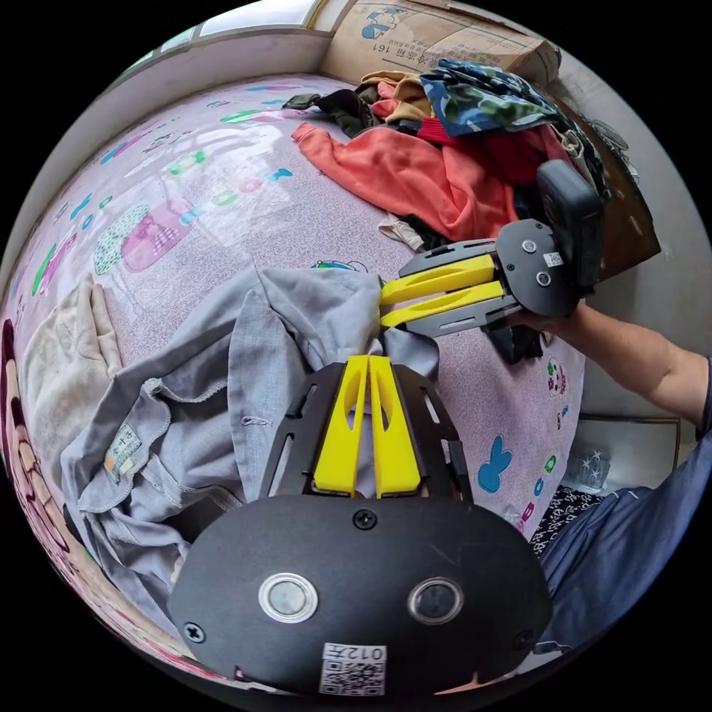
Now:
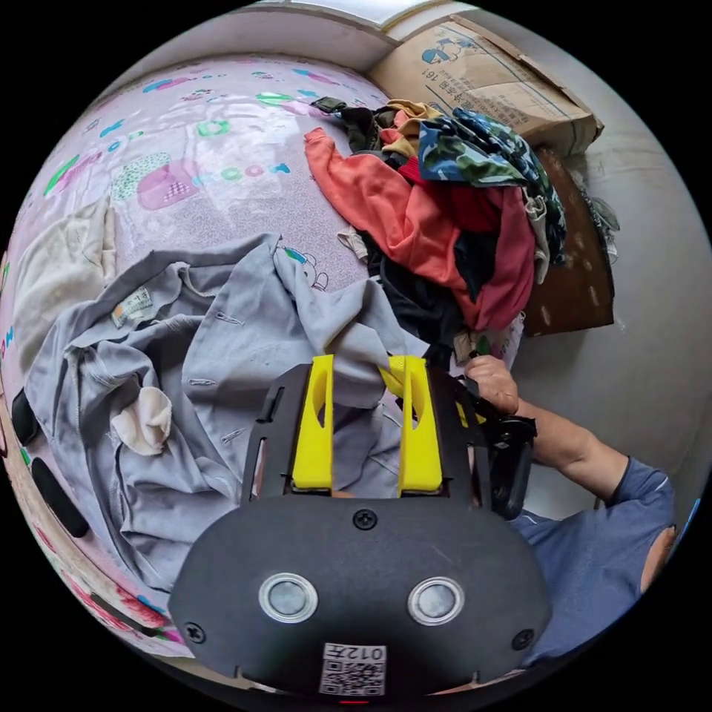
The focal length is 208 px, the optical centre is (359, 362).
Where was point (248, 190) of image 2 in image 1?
[252, 208]
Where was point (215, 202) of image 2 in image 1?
[214, 234]
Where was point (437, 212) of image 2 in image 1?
[481, 171]
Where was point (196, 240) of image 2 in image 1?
[205, 288]
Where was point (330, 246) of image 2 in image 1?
[376, 244]
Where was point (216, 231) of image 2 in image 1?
[226, 269]
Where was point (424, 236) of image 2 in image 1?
[480, 202]
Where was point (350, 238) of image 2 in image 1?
[395, 228]
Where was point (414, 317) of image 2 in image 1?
hidden
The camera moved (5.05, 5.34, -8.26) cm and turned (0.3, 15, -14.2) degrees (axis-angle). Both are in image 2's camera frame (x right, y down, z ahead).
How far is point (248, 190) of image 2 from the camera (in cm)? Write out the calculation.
Same point in image 1: (252, 208)
Lens distortion: too large to triangulate
Depth by eye ≈ 28.2 cm
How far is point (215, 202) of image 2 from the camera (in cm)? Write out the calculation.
Same point in image 1: (214, 234)
Lens distortion: too large to triangulate
Depth by eye ≈ 24.8 cm
